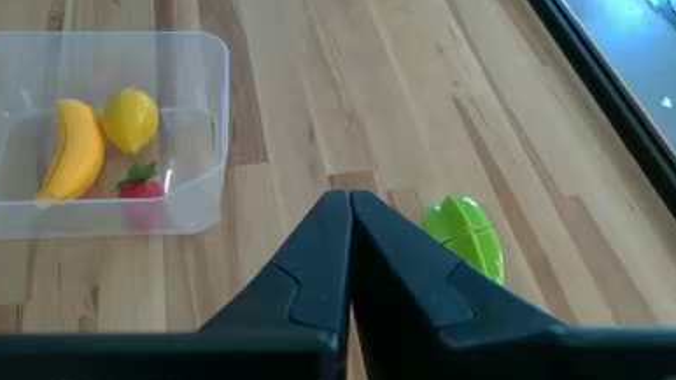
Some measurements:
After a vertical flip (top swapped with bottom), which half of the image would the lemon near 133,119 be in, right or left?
left
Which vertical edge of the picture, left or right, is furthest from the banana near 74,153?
right
